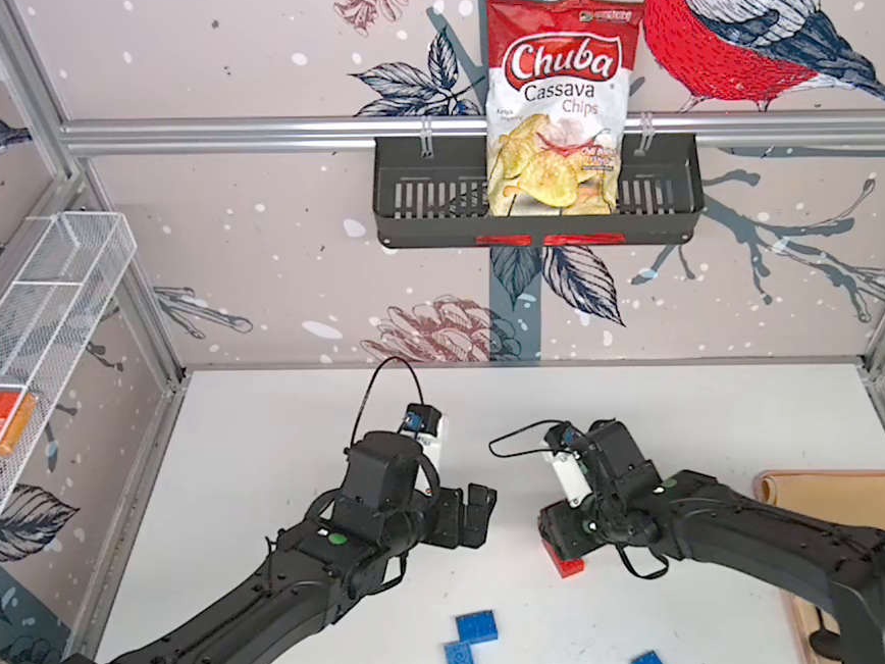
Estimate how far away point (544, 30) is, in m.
0.857
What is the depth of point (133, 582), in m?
0.980
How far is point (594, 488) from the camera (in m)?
0.777
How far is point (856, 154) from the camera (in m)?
1.019
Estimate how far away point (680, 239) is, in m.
0.930
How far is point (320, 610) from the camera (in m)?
0.589
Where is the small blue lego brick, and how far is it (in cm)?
(478, 627), 91.5 cm
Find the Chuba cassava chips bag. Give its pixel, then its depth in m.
(558, 66), 0.866 m
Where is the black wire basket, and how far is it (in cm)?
(422, 191), 96.3 cm
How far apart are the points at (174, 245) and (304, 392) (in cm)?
29.3
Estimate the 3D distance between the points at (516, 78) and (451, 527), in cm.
52.9
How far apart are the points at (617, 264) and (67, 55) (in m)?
0.789
